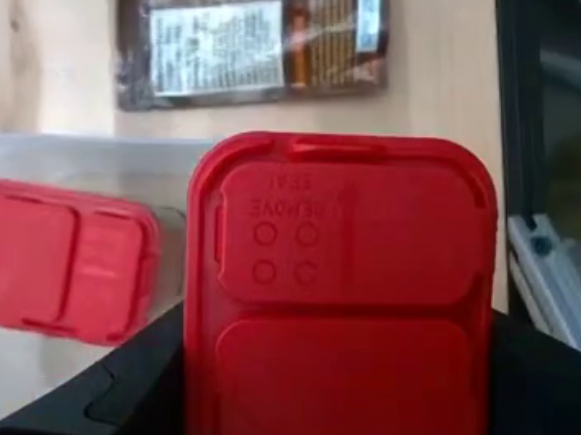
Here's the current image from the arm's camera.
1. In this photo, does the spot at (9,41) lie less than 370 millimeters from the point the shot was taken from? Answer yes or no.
Yes.
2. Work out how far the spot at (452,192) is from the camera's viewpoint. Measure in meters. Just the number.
0.078
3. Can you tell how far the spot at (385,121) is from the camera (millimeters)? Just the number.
256
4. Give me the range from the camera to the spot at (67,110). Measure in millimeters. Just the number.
247
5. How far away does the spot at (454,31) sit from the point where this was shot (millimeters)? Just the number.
258
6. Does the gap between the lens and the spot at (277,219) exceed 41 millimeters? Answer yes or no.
Yes.
